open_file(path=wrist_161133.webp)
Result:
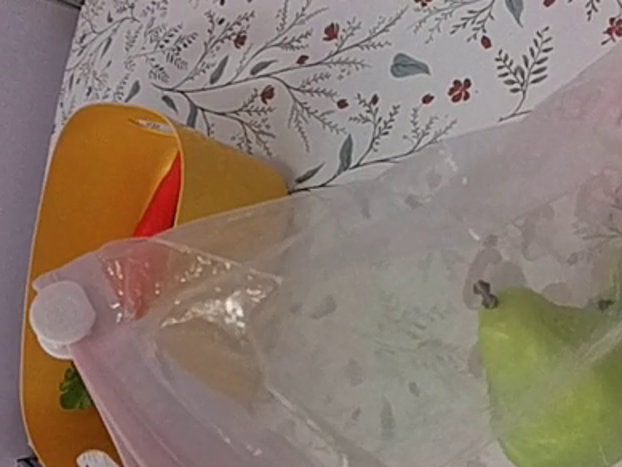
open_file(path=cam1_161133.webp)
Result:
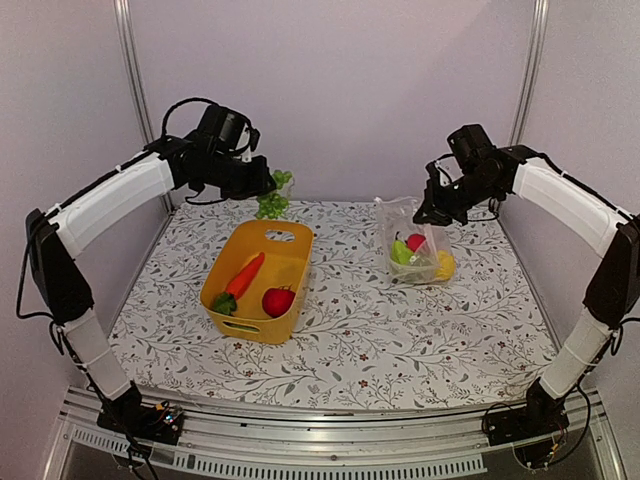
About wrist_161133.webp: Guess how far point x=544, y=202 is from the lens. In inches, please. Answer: About 10.5 inches.
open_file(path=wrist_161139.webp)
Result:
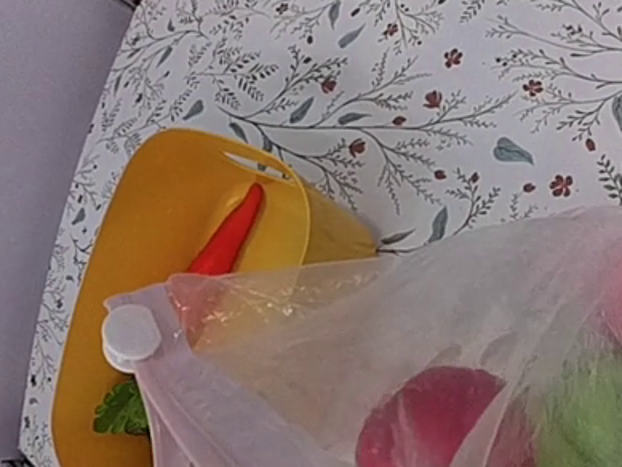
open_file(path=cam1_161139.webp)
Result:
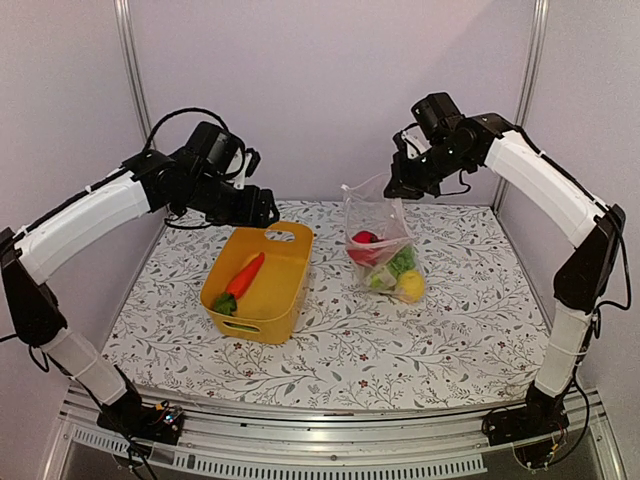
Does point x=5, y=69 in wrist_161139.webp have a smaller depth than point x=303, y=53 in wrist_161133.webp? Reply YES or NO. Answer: NO.
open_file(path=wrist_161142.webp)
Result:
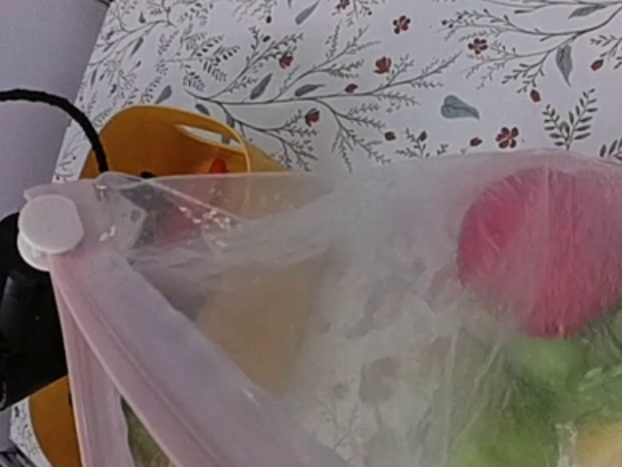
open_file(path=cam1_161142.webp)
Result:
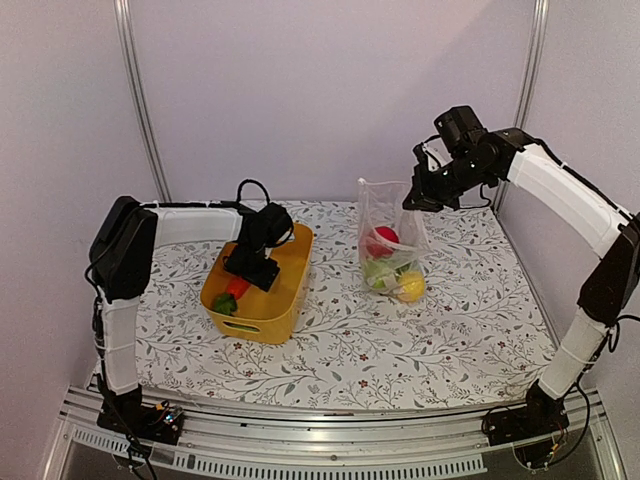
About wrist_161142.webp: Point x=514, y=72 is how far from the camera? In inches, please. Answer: About 14.3 inches.
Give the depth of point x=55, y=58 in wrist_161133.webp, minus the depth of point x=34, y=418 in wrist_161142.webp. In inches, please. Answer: 13.0 inches.
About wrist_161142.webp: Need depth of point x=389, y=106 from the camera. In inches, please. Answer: About 16.4 inches.
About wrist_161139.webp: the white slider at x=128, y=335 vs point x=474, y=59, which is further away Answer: Point x=474, y=59.
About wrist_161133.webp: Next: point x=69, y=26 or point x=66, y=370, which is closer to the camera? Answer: Point x=66, y=370.
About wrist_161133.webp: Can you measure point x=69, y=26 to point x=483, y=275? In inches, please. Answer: About 30.8 inches.
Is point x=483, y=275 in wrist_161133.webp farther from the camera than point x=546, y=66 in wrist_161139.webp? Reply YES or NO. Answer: NO.
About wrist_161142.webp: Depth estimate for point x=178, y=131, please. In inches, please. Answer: About 17.9 inches.
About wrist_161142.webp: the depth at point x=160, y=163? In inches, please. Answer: About 19.1 inches.
